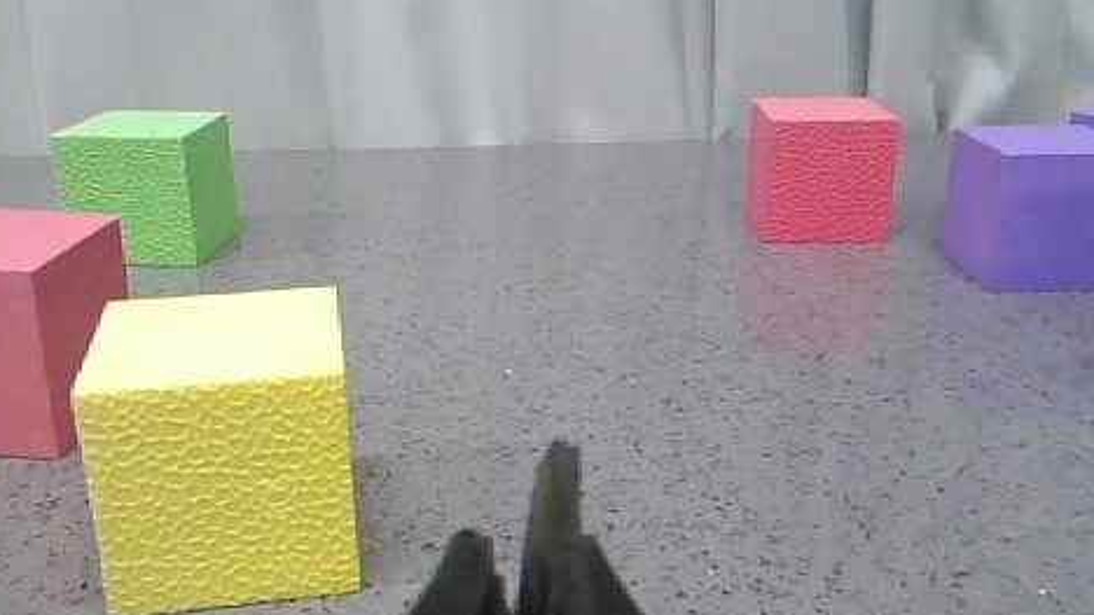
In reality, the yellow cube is 5.9 centimeters wide.
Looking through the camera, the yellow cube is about 26.2 centimeters away.
